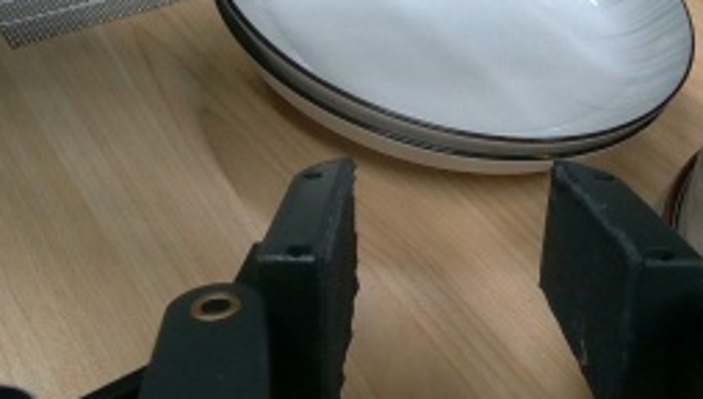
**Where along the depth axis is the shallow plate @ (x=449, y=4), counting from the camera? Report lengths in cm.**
25.3cm

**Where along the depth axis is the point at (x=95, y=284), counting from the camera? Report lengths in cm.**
16.6cm

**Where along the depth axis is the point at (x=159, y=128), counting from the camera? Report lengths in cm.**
20.2cm

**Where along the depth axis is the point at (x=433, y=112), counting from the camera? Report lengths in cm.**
21.1cm

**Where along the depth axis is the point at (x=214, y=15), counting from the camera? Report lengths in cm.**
24.1cm

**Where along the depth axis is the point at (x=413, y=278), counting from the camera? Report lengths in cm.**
17.9cm

